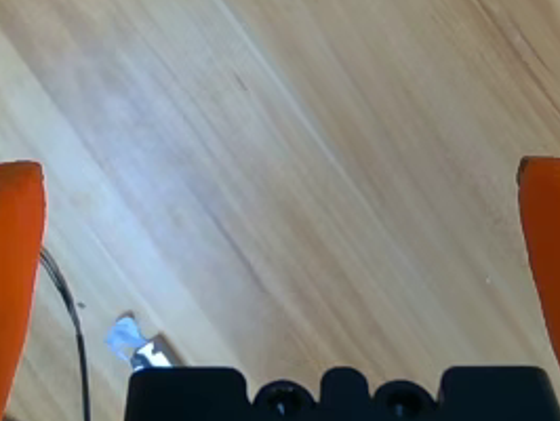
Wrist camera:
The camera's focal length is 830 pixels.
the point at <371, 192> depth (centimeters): 38.5
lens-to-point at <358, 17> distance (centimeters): 37.6
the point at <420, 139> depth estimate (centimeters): 38.3
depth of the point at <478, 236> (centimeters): 38.8
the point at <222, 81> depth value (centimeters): 37.9
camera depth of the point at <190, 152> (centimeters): 38.2
